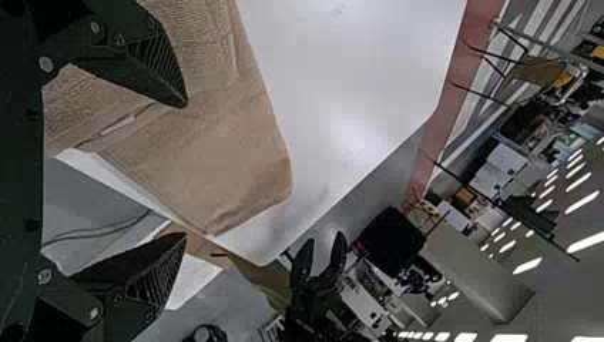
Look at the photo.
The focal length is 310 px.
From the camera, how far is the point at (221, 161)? 14.4 inches
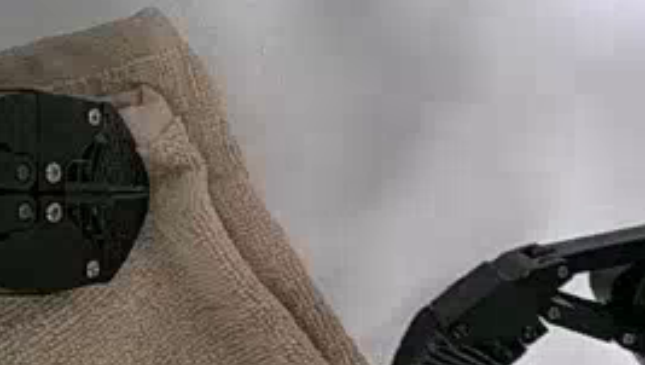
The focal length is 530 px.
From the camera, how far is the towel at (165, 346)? 7.9 inches
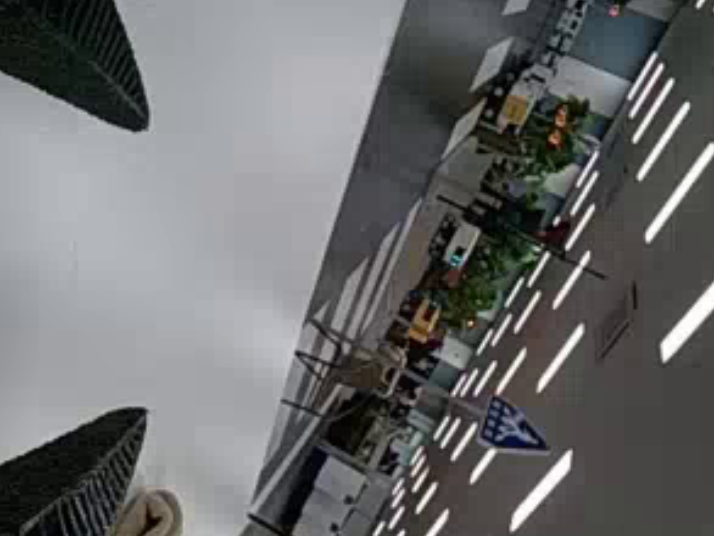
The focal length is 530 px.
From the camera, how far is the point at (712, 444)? 124.9 inches
